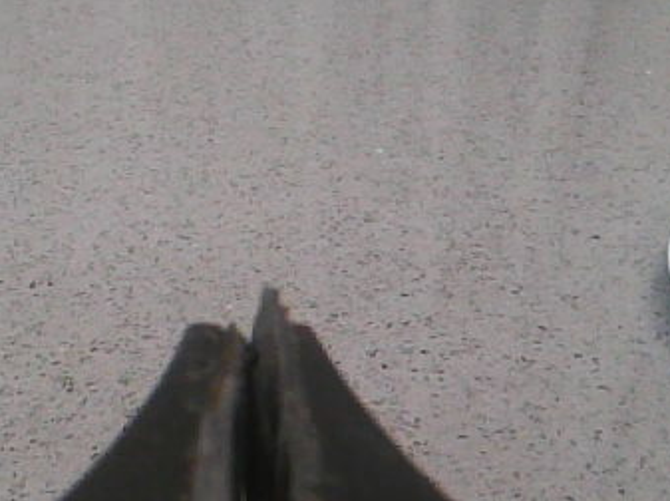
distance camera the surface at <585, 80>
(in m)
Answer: 0.566m
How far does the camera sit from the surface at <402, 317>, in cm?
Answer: 38.0cm
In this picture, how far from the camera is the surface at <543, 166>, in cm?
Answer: 48.1cm
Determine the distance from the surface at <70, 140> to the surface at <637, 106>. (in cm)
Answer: 30.4cm
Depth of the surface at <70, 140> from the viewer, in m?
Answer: 0.485m
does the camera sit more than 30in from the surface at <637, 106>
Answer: No
